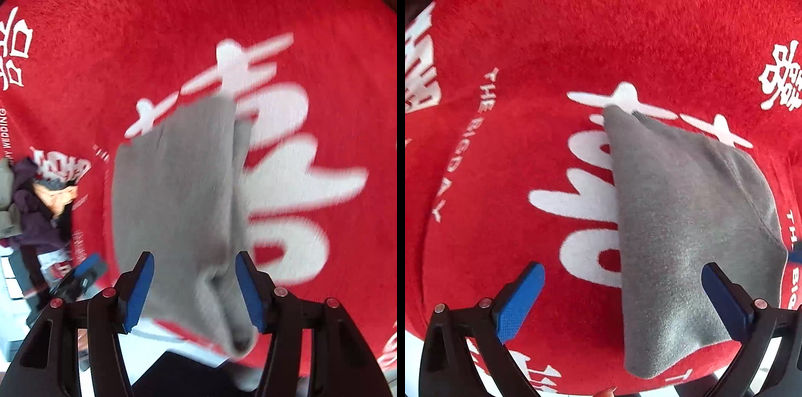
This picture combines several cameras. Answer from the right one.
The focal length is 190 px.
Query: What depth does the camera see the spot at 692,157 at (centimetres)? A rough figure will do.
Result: Roughly 19 cm.
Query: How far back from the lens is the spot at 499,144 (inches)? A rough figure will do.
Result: Roughly 9 in.
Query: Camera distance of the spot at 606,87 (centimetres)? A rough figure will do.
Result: Roughly 26 cm.
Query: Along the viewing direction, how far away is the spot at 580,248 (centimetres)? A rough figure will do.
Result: Roughly 18 cm.
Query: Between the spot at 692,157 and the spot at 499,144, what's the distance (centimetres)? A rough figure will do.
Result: Roughly 25 cm.
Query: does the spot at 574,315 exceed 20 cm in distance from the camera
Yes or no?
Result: No.
